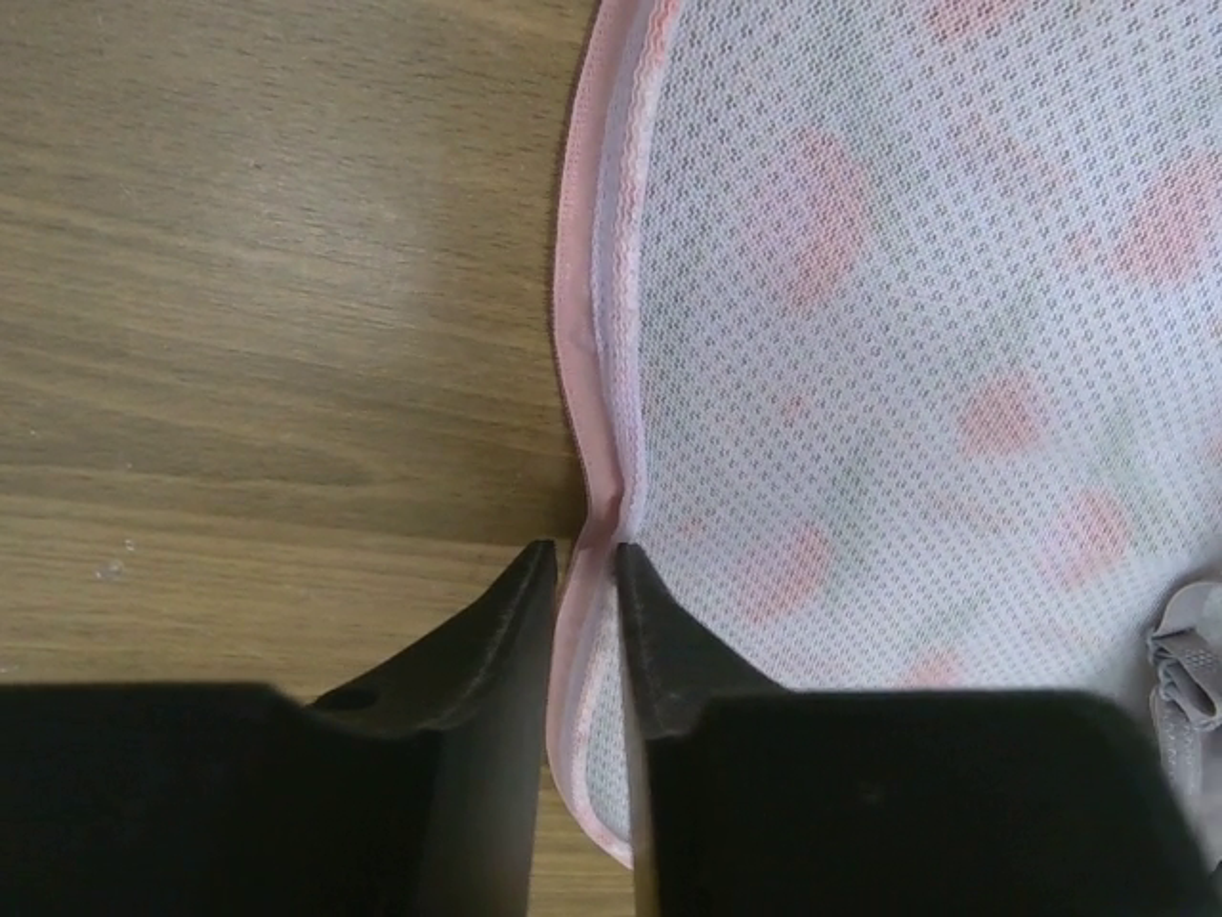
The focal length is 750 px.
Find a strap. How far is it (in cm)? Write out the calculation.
Position in the image: (1186, 702)
Opposite edges: (1184, 587), (1184, 799)
Size in the image = 799 - 587 = 212 px
True size ≈ 5.2 cm
Depth = focal length · true size / size in the image = 750 · 5.2 / 212 = 18.4 cm
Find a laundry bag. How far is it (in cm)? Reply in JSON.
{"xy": [888, 249], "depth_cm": 12.9}
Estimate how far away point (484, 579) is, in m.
0.163
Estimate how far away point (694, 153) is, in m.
0.118
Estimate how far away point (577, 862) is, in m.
0.224
